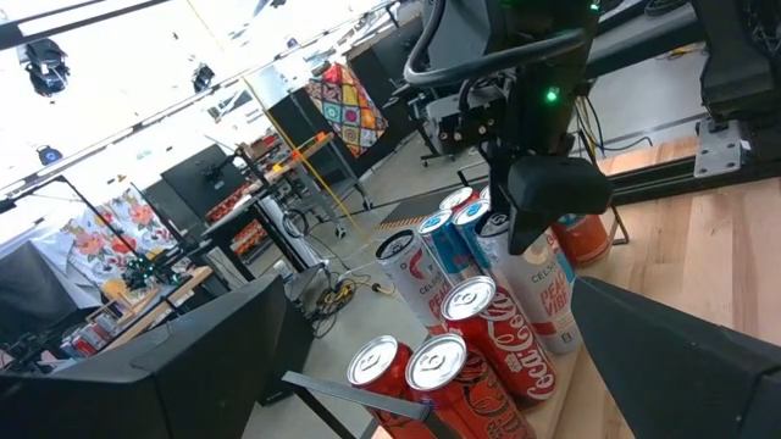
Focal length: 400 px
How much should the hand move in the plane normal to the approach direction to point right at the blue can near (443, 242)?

Right by 2.0 inches, down by 5.5 inches

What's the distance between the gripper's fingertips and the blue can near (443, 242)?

15.6 inches

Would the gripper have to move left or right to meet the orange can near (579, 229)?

Right

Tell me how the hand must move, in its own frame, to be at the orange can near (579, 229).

Right by 8.1 inches, down by 4.3 inches, forward by 13.3 inches

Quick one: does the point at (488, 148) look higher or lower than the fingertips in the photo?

Higher

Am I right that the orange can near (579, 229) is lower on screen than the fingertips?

No

